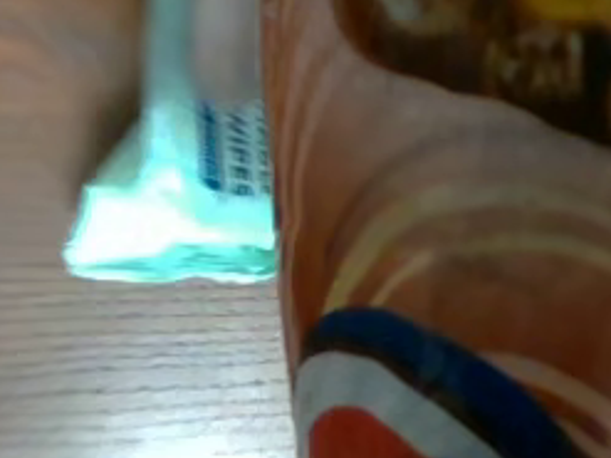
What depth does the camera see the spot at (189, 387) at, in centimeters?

21.5 centimeters

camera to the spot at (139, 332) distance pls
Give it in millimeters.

210 millimeters

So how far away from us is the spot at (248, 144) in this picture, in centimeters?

16.0 centimeters

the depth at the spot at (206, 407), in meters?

0.217 meters

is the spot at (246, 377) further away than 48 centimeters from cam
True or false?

false

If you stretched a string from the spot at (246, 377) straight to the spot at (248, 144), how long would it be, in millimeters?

80 millimeters

